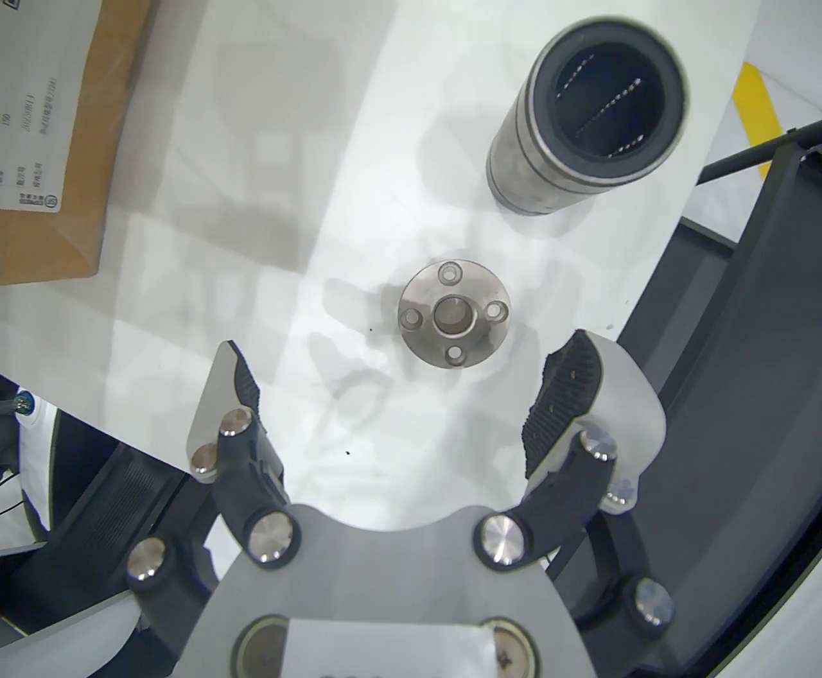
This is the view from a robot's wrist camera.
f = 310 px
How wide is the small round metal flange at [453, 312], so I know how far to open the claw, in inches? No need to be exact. Around 2 in across.
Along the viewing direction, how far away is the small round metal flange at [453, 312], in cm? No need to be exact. Depth: 16 cm.
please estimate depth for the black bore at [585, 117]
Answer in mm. About 120 mm from the camera.
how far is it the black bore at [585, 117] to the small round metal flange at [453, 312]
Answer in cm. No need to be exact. They're about 10 cm apart.
